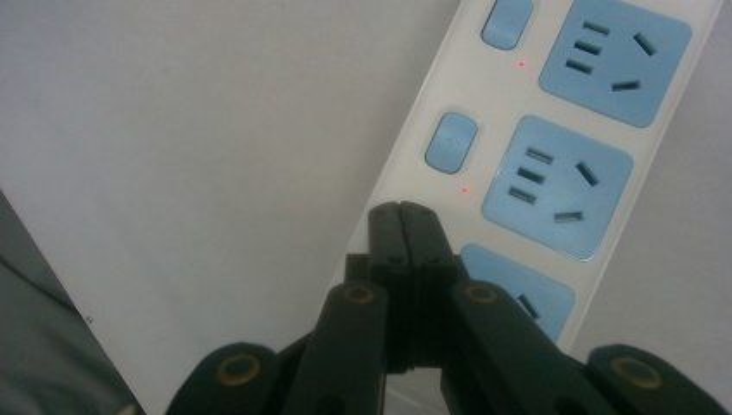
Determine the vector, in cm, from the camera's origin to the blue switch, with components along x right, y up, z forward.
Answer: (2.5, 2.0, 11.3)
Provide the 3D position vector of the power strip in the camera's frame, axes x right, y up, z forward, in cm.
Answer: (4.1, 3.4, 11.2)
